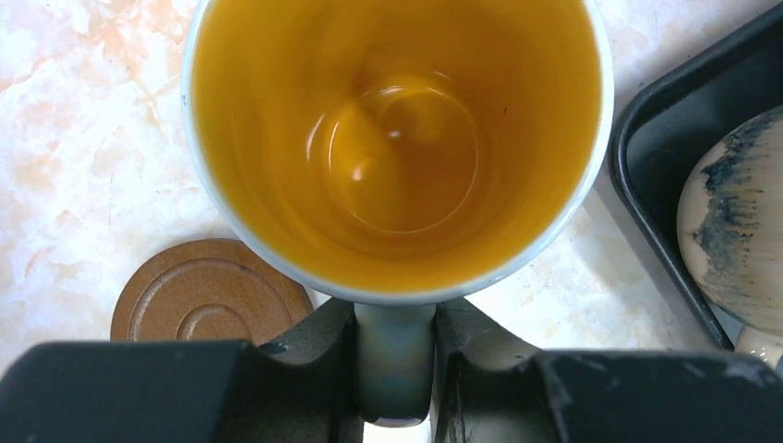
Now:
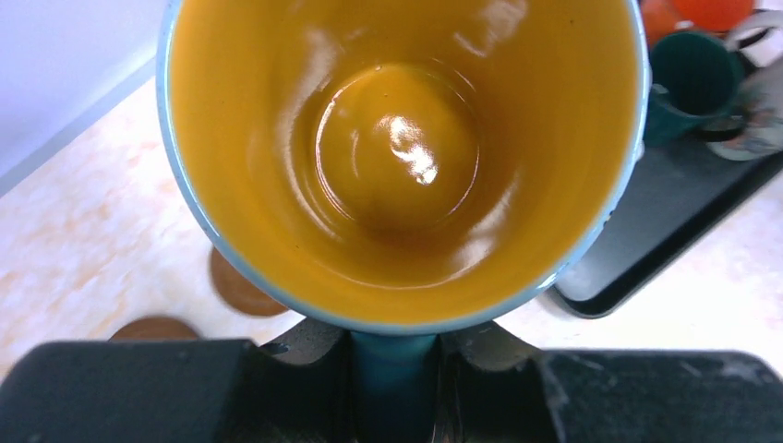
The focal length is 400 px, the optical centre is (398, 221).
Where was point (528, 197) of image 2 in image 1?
moved
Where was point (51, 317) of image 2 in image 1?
out of view
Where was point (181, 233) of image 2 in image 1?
[64, 266]
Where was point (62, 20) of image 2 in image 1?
out of view
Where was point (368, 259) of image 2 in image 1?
moved
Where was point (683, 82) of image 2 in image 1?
out of view
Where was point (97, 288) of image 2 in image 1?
out of view
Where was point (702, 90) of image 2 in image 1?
out of view
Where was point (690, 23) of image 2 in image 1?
out of view
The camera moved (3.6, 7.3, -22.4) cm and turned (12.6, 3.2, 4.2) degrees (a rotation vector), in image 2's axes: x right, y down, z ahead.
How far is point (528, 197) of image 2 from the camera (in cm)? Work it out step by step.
In image 1: it moved, so can't triangulate
Depth ≈ 9.8 cm
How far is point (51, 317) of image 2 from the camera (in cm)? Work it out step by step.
In image 1: out of view, so can't triangulate
Depth ≈ 40.4 cm
